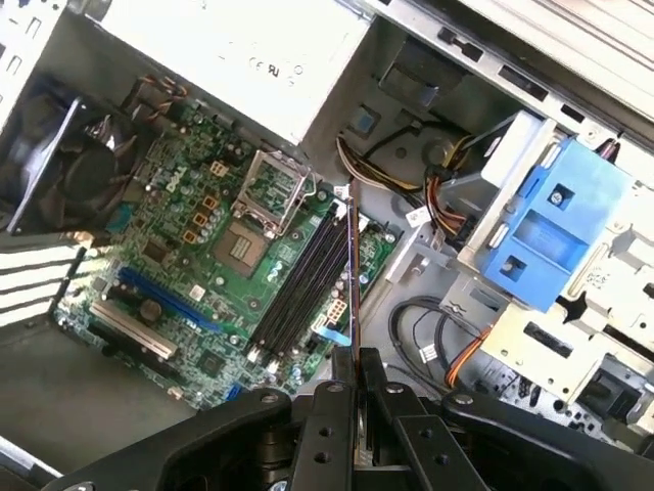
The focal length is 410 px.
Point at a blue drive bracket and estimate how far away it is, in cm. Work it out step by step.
Position in the image: (566, 202)
Opposite edges: (507, 290), (597, 155)
Apparent span = sqrt((597 - 507)^2 + (290 - 155)^2) = 162 px
Physical span ≈ 8.1 cm
Distance from the camera = focal length * physical span / apparent span = 410 * 8.1 / 162 = 20.5 cm
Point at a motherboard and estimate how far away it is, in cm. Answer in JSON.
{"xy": [215, 288], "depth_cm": 37.8}
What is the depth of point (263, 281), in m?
0.38
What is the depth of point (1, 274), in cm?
30.0
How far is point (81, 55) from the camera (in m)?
0.23
